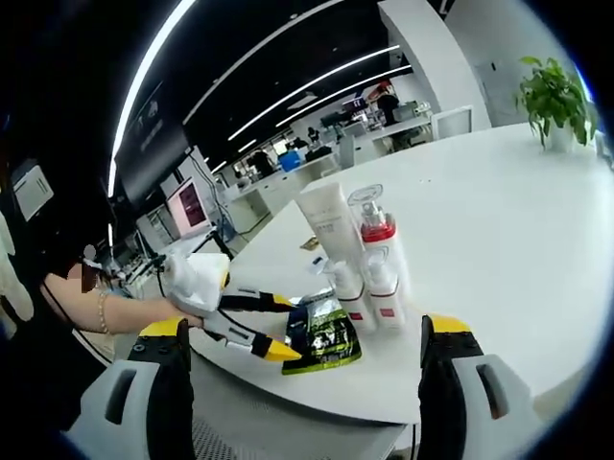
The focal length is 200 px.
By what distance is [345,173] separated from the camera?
3.676 feet

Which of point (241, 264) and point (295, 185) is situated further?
point (295, 185)

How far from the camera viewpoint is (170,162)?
2.064 ft

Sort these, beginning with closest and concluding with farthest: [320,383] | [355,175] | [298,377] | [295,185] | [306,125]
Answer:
[320,383] < [298,377] < [355,175] < [295,185] < [306,125]

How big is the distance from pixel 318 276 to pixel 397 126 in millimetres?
2994

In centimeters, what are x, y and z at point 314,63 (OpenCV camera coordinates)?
(20.7, -348.4, 316.2)

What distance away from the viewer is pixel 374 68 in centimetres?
397.5

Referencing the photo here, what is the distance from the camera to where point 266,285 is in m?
0.476

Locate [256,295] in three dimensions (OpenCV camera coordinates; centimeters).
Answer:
(-7.4, 10.0, 29.8)

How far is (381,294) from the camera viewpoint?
0.599 feet

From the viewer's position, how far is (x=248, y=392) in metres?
0.222

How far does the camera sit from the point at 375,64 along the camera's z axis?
381.5 cm

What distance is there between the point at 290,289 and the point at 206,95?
370.5 cm

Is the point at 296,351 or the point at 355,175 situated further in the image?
the point at 355,175

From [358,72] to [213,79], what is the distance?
3.997 meters

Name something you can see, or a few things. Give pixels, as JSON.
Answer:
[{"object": "potted plant", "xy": [552, 95]}]

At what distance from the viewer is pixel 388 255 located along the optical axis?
173mm

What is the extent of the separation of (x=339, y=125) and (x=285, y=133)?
1.635 meters
